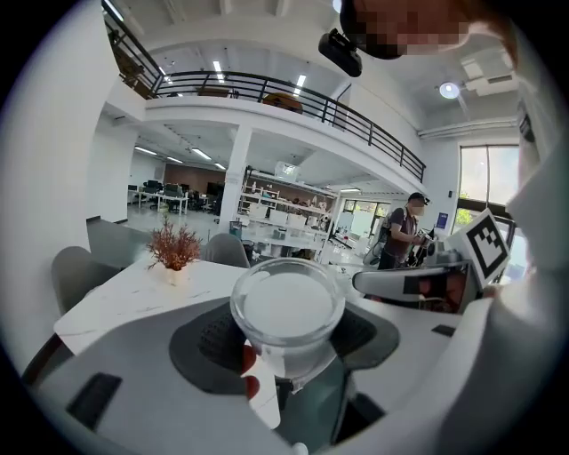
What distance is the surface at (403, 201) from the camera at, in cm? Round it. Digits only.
373
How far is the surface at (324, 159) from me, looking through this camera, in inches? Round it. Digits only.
129
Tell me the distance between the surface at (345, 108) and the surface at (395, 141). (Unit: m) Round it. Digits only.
1.68
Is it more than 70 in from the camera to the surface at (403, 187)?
Yes
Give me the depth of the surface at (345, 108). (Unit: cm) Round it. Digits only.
227
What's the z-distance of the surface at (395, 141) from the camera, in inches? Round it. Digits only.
103
